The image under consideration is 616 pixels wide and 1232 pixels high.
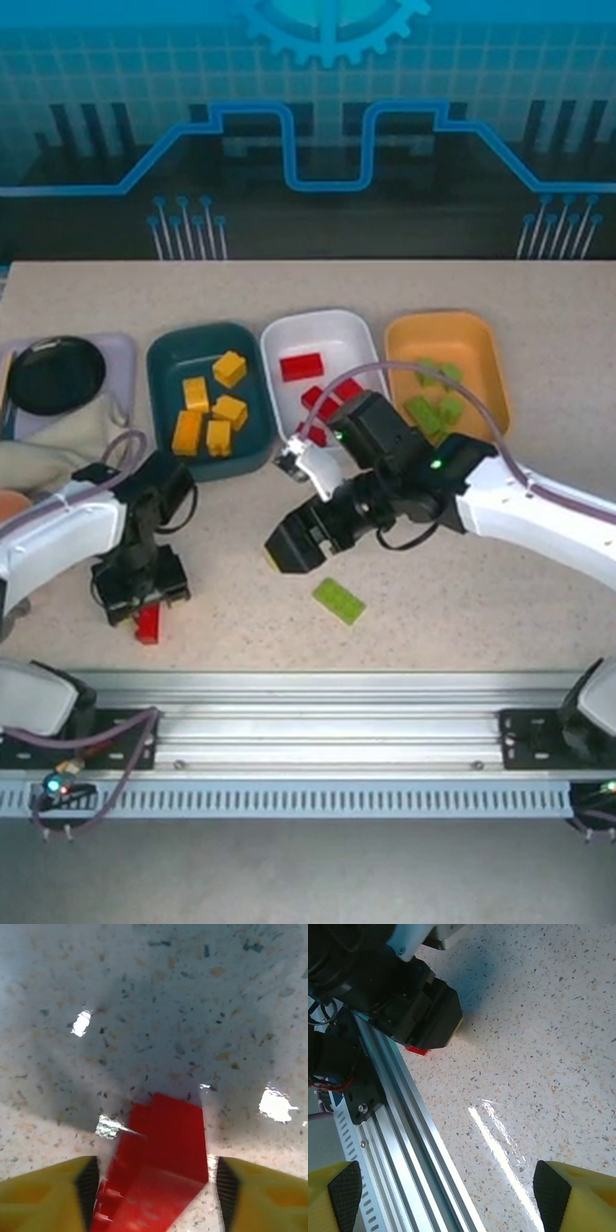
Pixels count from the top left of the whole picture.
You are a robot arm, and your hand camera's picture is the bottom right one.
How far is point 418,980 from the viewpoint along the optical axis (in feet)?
0.610

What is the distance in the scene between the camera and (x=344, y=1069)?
34.7 cm

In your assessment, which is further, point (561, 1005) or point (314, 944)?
point (561, 1005)

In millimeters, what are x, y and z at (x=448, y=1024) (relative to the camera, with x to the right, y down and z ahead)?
(-13, -49, 230)

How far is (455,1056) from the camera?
285mm

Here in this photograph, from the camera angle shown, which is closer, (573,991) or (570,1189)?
(570,1189)

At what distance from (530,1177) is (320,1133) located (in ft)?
1.211

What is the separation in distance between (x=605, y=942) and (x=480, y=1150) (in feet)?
0.702

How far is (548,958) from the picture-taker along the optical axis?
9.57 inches

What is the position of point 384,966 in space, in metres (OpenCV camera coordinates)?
(-0.055, -0.080, 0.176)

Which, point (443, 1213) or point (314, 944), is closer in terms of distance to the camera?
point (314, 944)

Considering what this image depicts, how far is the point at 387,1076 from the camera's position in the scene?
1.127ft

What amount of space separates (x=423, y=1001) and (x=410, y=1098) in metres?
0.154

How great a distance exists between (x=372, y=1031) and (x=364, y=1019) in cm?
17.8

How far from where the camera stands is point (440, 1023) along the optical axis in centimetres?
21.9

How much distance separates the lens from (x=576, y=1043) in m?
0.219

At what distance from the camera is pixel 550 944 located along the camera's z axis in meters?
0.244

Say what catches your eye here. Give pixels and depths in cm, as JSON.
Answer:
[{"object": "metal rail", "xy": [401, 1136], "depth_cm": 31.3}]
